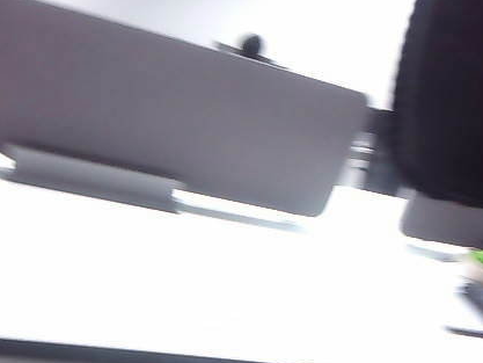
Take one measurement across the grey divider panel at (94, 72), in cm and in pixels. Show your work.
Physical span: about 28.3 cm
Endpoints: (77, 157), (106, 19)
Apparent span = sqrt((106 - 77)^2 + (157 - 19)^2) = 141 px
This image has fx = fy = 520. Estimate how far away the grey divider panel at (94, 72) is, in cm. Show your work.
Depth = focal length * physical span / apparent span = 520 * 28.3 / 141 = 104.4 cm
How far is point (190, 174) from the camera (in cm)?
122.8
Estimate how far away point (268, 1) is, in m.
2.421
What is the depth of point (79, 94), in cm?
108.8
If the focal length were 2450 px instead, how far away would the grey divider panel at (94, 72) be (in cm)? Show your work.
Depth = focal length * physical span / apparent span = 2450 * 28.3 / 141 = 491.7 cm
